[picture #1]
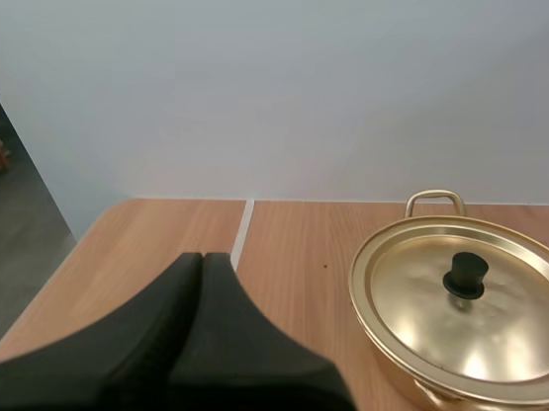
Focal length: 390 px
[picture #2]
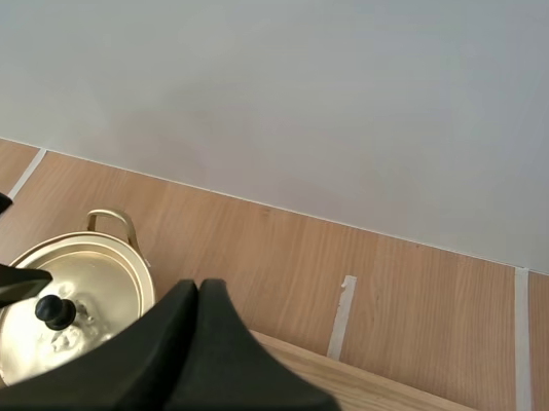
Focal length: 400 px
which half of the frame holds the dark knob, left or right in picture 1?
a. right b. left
a. right
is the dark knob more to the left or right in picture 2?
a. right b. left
b. left
